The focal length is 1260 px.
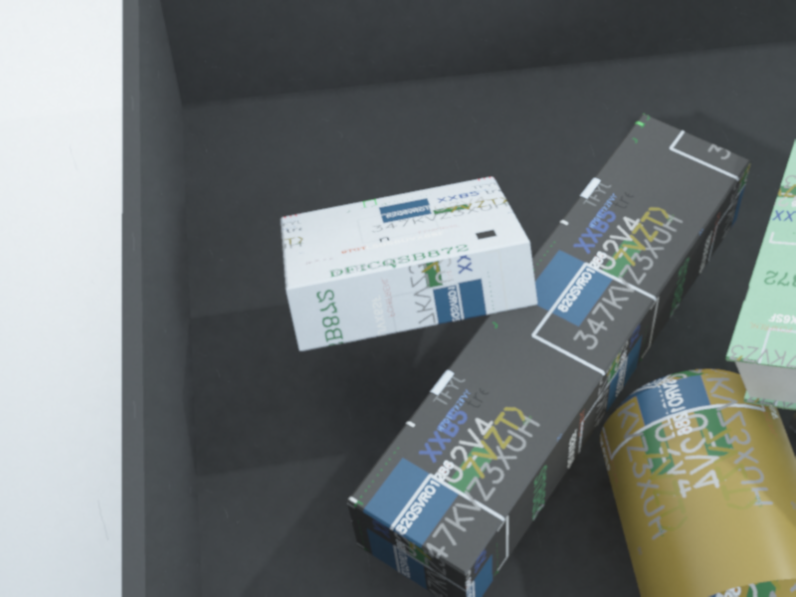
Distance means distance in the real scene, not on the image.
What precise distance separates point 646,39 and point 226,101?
203 mm

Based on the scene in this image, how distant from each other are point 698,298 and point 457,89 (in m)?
0.16

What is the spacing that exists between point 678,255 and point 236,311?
0.18m

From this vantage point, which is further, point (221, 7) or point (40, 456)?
point (221, 7)

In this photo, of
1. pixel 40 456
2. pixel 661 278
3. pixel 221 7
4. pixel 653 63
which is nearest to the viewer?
pixel 661 278

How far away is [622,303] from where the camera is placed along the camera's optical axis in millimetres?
437

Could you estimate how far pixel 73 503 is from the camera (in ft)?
1.55

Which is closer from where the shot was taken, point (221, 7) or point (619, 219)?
point (619, 219)

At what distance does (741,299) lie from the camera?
521 millimetres

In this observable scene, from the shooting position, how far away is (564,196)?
0.56m

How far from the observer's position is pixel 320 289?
427 mm

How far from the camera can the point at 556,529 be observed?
45.9 centimetres

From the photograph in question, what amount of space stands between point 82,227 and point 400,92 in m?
0.16

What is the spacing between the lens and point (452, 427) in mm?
415

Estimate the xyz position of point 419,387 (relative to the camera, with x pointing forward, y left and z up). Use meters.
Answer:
(0.497, -0.008, -0.035)

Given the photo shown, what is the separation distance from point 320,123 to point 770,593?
0.31m

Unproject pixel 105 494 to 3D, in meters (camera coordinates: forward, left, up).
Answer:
(0.474, 0.110, -0.074)

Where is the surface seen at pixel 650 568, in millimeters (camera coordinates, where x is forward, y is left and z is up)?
(405, -81, -87)

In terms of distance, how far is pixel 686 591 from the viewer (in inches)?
15.29

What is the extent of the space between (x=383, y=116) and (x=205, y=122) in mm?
83

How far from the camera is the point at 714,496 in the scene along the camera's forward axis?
39.8 cm

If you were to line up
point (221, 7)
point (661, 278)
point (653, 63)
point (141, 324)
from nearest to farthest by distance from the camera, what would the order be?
point (141, 324)
point (661, 278)
point (221, 7)
point (653, 63)

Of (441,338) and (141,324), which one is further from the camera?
(441,338)
